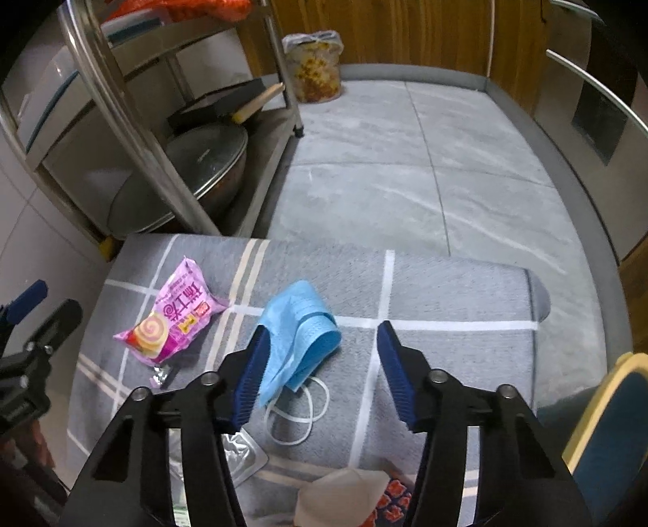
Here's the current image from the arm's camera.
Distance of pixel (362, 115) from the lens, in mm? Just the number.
771
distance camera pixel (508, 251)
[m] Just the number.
0.433
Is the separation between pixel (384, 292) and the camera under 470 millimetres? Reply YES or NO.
YES.
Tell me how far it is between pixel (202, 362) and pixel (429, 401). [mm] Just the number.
187
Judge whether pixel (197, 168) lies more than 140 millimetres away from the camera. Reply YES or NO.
YES.
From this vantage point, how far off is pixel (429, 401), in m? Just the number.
0.066
